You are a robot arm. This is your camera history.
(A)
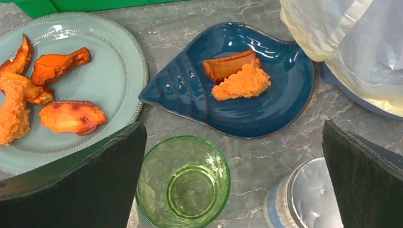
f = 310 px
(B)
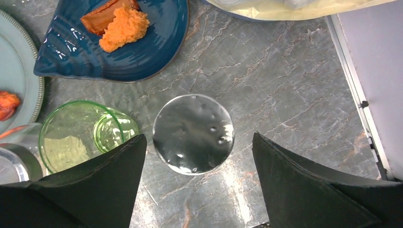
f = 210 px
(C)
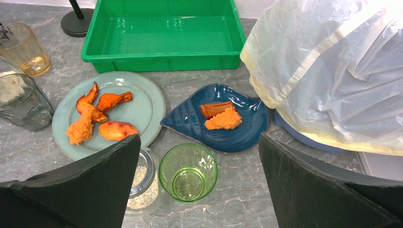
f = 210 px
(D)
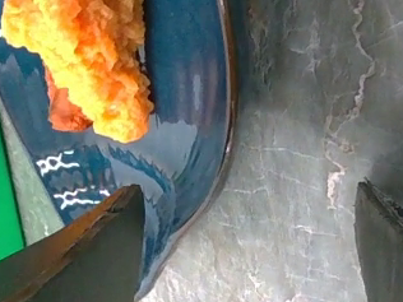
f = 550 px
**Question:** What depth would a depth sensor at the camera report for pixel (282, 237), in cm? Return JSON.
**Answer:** {"value_cm": 18.6}

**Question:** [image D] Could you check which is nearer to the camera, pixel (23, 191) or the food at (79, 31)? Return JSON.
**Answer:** {"value": "food at (79, 31)"}

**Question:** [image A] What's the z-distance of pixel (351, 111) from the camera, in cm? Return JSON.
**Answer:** {"value_cm": 37.7}

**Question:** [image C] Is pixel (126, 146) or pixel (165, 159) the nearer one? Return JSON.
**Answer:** {"value": "pixel (126, 146)"}

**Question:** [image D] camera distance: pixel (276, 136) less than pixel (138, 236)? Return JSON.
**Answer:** {"value": false}

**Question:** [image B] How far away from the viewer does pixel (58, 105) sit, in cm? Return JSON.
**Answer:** {"value_cm": 28.6}

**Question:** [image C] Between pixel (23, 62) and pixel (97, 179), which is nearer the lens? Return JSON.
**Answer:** {"value": "pixel (97, 179)"}

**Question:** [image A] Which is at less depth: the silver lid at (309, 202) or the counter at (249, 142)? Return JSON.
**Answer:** {"value": "silver lid"}

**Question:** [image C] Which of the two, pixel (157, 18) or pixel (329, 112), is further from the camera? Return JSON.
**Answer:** {"value": "pixel (157, 18)"}

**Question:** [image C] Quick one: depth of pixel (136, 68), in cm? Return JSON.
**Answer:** {"value_cm": 47.8}

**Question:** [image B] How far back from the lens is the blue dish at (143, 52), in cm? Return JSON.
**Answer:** {"value_cm": 27.5}

